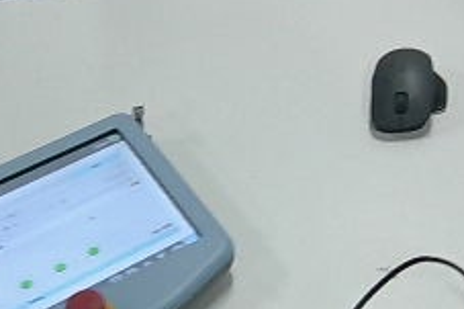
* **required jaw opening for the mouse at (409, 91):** 0.074 metres
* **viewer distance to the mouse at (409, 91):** 0.858 metres
